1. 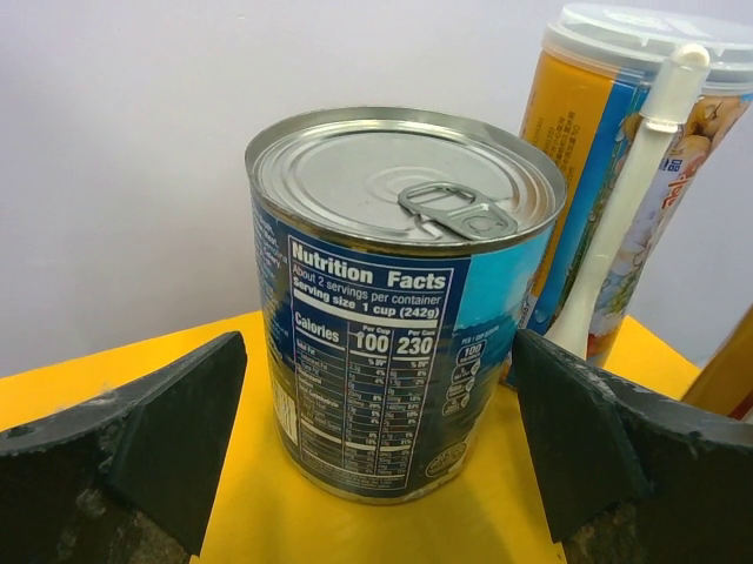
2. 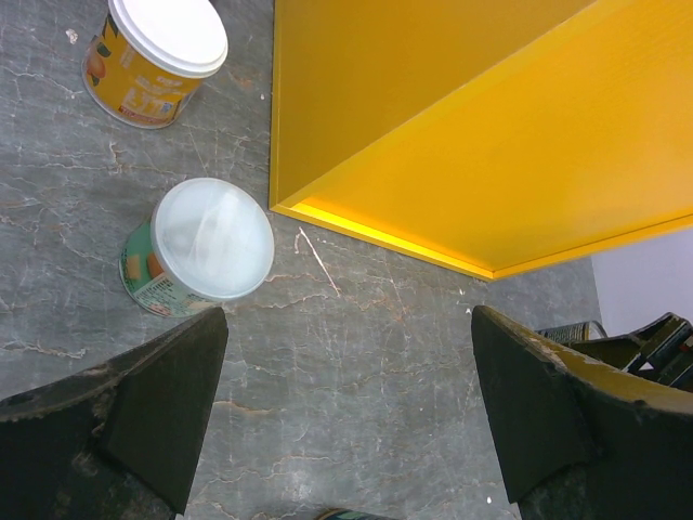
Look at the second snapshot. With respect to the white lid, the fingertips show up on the right side of the frame.
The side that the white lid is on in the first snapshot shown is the right.
